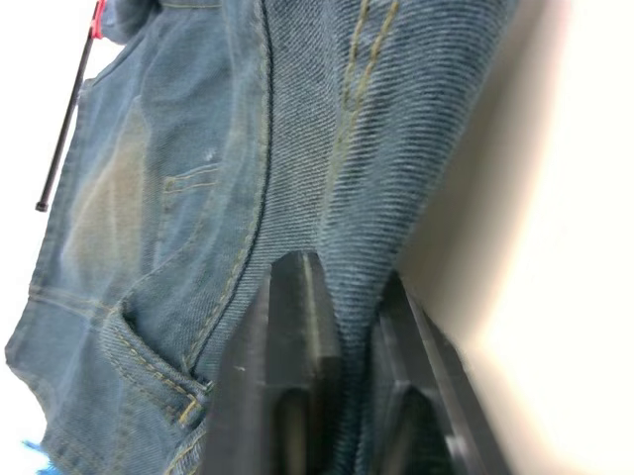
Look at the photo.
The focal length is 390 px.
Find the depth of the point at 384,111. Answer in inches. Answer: About 2.7 in.
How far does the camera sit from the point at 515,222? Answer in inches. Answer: It's roughly 3.3 in from the lens.
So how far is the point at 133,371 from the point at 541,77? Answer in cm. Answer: 13.9 cm
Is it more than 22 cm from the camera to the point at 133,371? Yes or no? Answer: No.
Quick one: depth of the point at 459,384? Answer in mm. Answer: That's 58 mm.
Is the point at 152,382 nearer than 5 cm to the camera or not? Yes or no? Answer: No.
